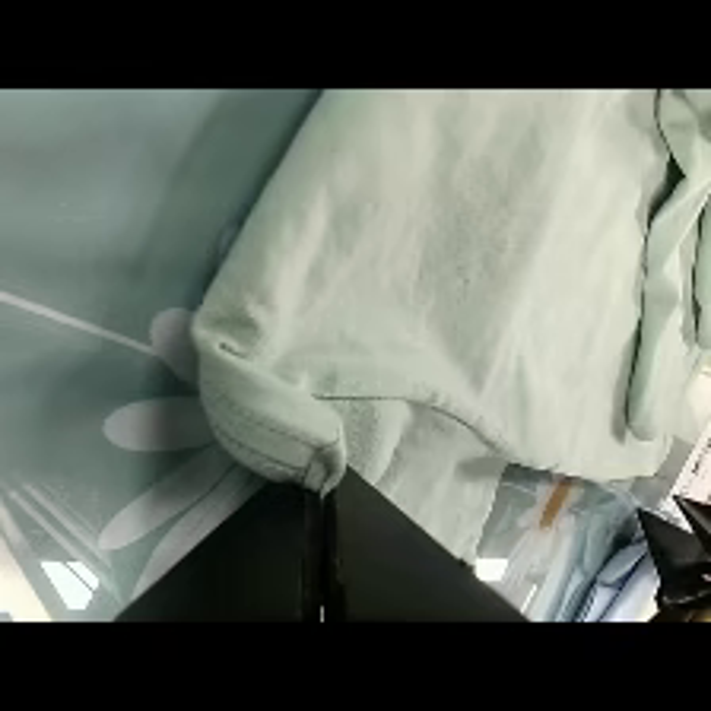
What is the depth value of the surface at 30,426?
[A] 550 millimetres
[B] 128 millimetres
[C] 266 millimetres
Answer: B
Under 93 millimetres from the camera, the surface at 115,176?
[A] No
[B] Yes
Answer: A
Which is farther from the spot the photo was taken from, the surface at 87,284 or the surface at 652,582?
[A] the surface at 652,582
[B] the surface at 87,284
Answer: A
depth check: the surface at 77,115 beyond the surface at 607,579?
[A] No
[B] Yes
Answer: A
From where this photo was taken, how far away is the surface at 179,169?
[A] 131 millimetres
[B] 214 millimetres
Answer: A
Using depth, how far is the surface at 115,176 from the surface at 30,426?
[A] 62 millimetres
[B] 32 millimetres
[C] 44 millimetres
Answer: C
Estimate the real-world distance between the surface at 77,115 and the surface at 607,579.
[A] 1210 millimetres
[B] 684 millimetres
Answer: B
